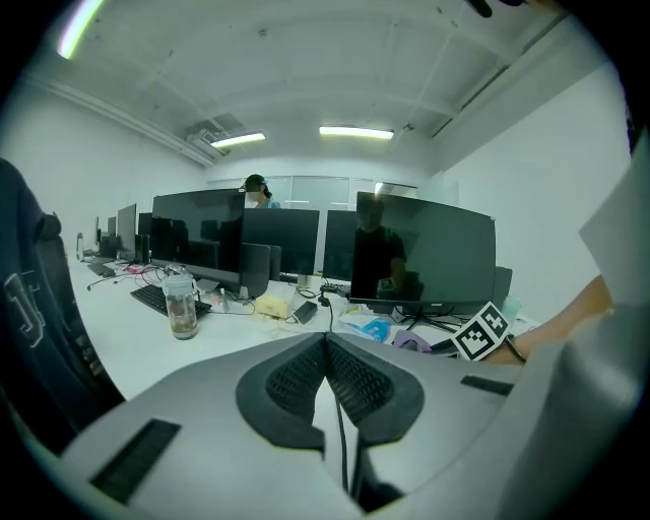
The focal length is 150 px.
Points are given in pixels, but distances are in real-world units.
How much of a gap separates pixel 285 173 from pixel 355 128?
5.909 feet

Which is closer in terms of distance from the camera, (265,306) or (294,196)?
(265,306)

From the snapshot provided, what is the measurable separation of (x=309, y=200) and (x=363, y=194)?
2.982 metres

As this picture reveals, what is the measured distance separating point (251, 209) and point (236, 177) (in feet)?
11.402

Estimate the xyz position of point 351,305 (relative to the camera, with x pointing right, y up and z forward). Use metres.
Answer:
(0.122, -0.220, 0.699)

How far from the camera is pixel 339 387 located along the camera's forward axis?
0.086 m

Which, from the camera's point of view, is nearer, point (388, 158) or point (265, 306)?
point (265, 306)

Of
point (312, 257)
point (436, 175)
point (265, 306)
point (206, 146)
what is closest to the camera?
point (265, 306)

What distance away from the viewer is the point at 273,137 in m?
3.057

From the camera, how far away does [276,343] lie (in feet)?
0.288

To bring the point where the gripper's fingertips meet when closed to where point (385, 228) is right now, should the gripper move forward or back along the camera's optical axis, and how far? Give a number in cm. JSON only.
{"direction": "forward", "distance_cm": 37.5}

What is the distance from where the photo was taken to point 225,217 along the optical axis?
20.46 inches

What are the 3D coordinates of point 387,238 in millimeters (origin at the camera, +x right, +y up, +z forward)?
(203, 67, 483)

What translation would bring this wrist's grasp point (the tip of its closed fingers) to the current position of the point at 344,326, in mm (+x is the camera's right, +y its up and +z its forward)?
(53, -166, 358)

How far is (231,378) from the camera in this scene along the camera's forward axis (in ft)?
0.162

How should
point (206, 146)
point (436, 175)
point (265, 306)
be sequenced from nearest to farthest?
1. point (265, 306)
2. point (436, 175)
3. point (206, 146)

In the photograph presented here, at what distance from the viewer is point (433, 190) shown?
8.403ft

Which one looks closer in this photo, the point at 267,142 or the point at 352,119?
the point at 352,119

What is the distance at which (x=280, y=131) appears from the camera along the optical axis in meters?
3.009

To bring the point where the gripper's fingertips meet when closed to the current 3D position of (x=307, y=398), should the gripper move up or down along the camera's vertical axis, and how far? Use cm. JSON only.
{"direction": "down", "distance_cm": 3.9}

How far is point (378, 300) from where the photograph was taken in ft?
1.576

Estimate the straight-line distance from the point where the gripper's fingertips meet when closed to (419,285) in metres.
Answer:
0.481

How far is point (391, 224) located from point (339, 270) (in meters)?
0.423

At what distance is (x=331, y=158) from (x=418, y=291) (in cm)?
345.2

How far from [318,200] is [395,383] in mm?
3431

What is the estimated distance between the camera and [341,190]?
3.132 m

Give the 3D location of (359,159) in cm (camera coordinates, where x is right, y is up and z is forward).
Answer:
(72.1, 214.9, 297.3)
